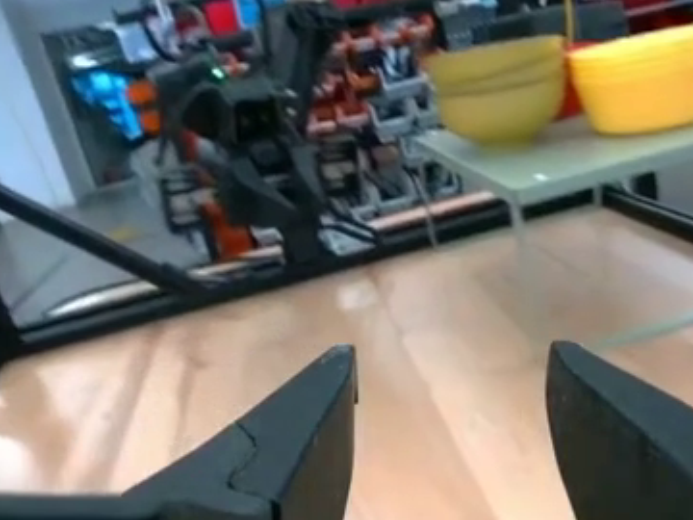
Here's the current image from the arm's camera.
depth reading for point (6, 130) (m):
4.8
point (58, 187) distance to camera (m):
4.9
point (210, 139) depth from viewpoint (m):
0.6
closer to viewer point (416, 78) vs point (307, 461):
point (307, 461)
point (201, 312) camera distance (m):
0.7
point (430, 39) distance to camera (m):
2.2
